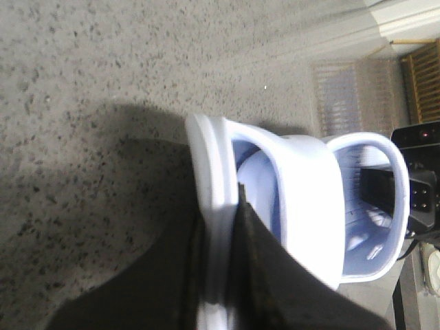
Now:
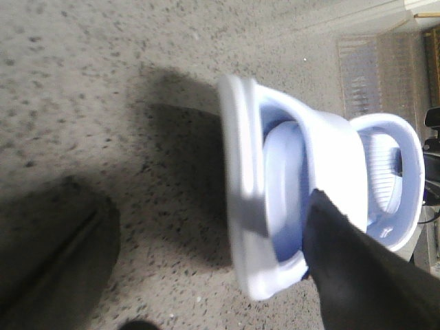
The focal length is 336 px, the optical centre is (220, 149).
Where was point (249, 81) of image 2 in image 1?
moved
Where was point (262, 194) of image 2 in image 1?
moved
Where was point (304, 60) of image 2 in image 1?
[267, 87]
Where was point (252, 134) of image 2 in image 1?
moved
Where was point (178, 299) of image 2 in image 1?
out of view
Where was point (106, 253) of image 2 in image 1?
on the gripper
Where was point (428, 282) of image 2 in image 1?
on the gripper
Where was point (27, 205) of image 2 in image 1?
out of view
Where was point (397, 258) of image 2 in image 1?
on the gripper
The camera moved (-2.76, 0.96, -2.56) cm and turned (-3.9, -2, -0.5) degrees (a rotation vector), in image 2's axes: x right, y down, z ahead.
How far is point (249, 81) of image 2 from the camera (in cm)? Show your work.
Same point in image 1: it moved, so can't triangulate
Estimated depth ≈ 14.4 cm
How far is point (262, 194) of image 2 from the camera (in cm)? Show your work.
Same point in image 1: it moved, so can't triangulate
Estimated depth ≈ 13.2 cm
